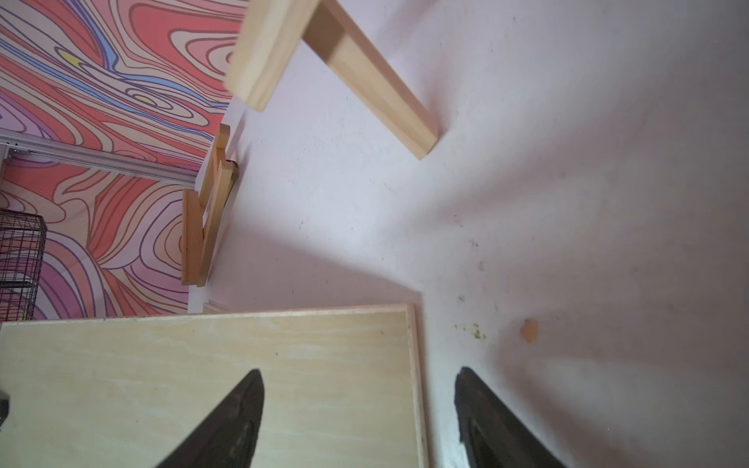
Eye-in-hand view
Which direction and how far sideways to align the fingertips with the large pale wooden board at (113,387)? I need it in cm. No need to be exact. From here, 22 centimetres left.
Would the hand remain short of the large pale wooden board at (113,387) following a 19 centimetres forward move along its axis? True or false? False
